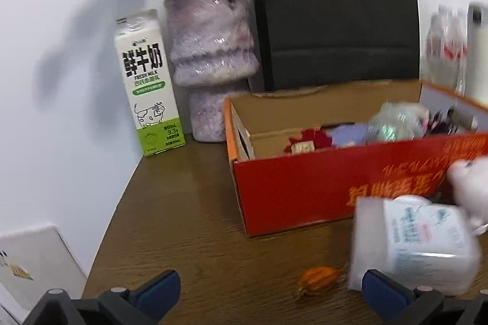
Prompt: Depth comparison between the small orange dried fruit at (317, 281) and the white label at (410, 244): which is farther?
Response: The small orange dried fruit

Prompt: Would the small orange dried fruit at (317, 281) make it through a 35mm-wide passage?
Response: Yep

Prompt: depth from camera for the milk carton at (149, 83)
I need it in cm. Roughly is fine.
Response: Around 38cm

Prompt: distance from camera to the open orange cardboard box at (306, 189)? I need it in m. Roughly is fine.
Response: Around 0.22m

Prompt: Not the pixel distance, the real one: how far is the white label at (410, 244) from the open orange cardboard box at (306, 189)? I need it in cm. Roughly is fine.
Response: Around 9cm

